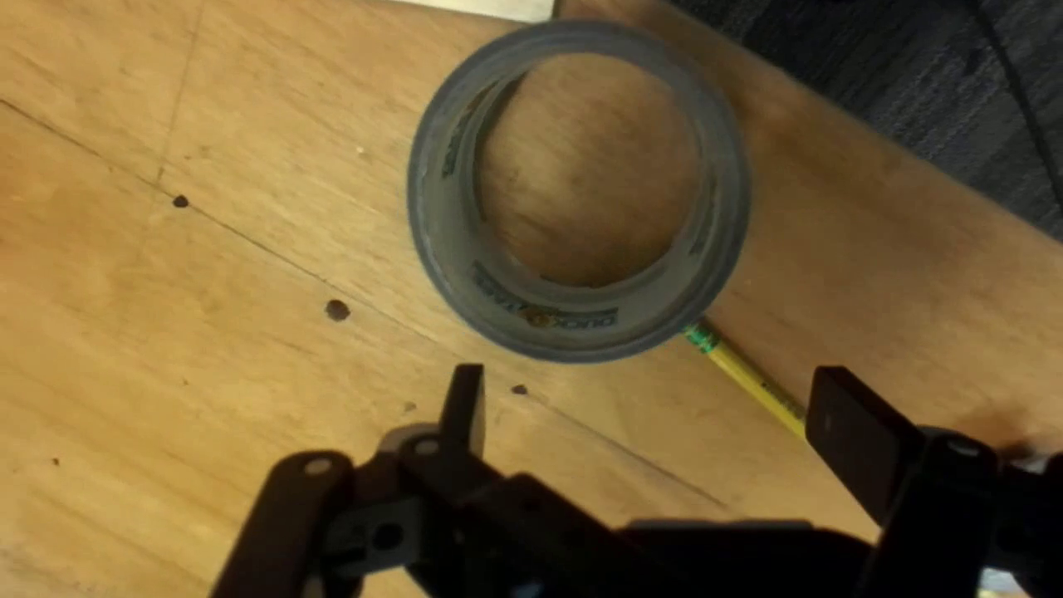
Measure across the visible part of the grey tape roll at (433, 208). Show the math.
Physical size ~ 8.8 cm
Edge pixels: (407, 191), (750, 191)
Apparent size = 750 - 407 = 343 px
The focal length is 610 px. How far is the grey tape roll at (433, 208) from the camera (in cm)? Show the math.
Depth = focal length * physical size / apparent size = 610 * 8.8 / 343 = 15.7 cm
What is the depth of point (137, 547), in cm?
30.9
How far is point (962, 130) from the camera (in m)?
0.963
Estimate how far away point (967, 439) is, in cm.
11.8
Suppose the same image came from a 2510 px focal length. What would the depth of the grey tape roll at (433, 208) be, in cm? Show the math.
Depth = focal length * physical size / apparent size = 2510 * 8.8 / 343 = 64.4 cm
